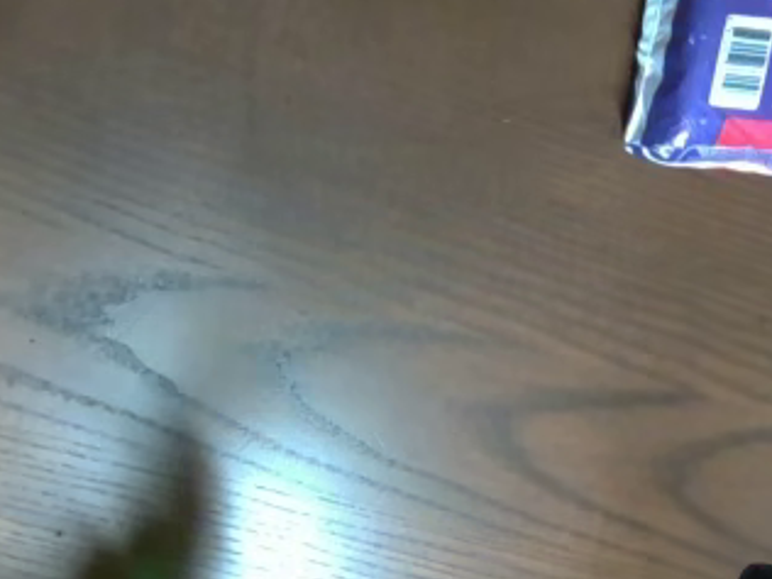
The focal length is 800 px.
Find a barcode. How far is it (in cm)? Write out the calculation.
Location: (751, 30)
Endpoints: (733, 108), (753, 17)
Size in the image = sqrt((753 - 733)^2 + (108 - 17)^2) = 93 px
Physical size ≈ 3.3 cm
Distance = focal length * physical size / size in the image = 800 * 3.3 / 93 = 28.4 cm
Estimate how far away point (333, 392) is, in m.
0.376
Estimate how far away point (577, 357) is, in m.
0.381
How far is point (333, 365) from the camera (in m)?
0.373
